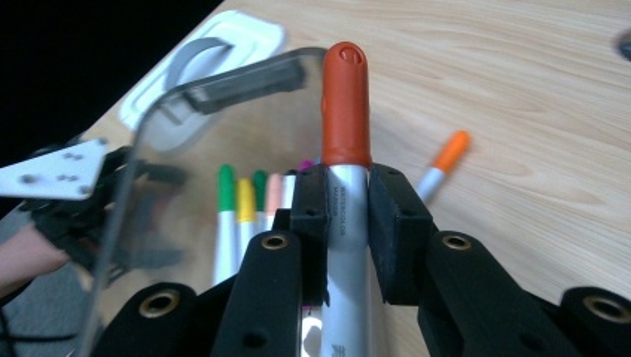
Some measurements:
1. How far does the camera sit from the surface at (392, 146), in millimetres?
317 mm
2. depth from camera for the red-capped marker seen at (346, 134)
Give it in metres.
0.117 m
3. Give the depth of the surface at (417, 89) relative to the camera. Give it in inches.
13.4 in
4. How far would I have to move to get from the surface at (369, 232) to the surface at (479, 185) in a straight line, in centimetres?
21.0 cm
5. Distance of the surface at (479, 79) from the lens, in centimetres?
32.3 cm
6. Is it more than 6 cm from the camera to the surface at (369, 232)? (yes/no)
Yes
